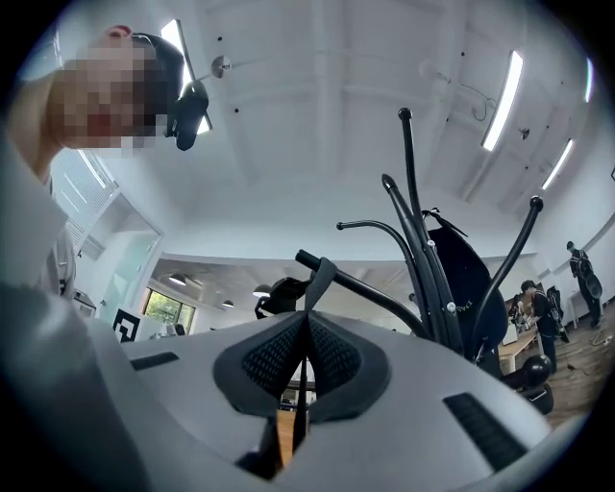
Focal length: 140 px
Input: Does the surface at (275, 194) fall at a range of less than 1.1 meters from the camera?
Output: Nope
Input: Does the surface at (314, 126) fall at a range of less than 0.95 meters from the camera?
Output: Nope
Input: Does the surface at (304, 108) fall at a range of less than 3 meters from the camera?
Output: Yep
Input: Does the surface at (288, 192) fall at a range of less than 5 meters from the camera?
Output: Yep
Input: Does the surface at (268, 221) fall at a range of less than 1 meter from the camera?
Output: Nope
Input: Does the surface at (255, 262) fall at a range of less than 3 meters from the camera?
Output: Yep
